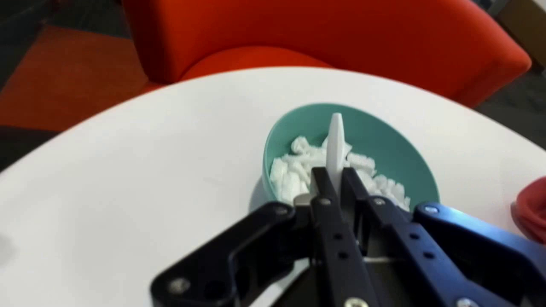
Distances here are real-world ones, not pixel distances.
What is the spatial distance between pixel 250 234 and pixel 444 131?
48.0 cm

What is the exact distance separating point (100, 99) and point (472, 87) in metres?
1.32

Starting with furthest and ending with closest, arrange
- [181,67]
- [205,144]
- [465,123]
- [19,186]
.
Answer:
[181,67], [465,123], [205,144], [19,186]

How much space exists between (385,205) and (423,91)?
0.49 metres

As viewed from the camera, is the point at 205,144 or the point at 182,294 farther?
the point at 205,144

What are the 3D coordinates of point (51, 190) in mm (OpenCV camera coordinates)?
(-194, 31, 271)

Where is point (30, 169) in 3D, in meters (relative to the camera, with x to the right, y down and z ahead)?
(-0.216, 0.013, 0.276)

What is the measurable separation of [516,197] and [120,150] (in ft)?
1.69

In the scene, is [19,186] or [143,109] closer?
[19,186]

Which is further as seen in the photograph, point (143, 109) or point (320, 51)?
point (320, 51)

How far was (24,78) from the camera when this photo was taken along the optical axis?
1249mm

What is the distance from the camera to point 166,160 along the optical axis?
324mm

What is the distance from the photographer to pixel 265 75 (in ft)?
1.49

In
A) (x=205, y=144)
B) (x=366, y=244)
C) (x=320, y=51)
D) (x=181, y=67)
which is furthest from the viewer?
(x=320, y=51)

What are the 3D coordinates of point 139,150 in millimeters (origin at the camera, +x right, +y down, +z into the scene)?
(-139, -4, 321)

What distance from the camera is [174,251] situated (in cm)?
27.0

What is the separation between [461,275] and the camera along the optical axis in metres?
0.08

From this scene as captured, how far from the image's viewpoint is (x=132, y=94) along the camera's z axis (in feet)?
4.44

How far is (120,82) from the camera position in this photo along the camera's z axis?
137.4 centimetres

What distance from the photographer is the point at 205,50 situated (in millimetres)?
920

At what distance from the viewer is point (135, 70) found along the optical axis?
1.44 m

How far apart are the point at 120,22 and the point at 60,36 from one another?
28.7 cm

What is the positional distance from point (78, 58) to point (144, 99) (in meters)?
1.30
